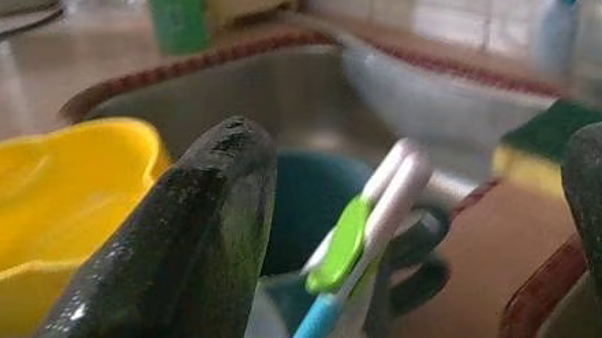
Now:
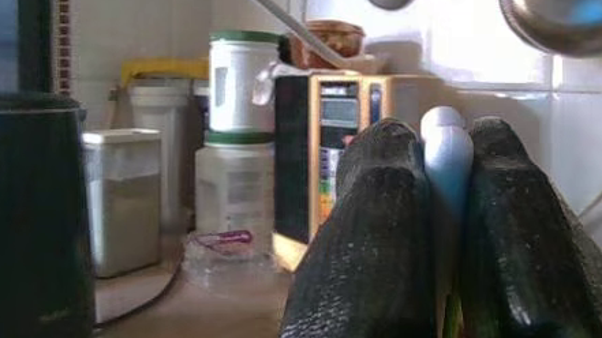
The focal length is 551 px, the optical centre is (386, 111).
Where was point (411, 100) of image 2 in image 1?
out of view
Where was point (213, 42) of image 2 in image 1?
out of view
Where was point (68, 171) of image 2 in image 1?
out of view
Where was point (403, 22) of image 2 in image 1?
out of view
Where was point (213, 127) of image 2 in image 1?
out of view
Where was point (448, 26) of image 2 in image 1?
out of view
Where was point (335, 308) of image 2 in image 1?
on the gripper
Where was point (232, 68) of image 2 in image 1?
out of view
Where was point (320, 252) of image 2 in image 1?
on the gripper
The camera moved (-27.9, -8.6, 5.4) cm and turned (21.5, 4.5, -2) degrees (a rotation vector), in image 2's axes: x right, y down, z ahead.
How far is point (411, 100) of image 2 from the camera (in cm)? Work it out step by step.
Match in image 1: out of view, so can't triangulate
Depth ~ 65.1 cm
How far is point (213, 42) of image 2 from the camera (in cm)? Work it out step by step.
Match in image 1: out of view, so can't triangulate
Depth ~ 85.0 cm
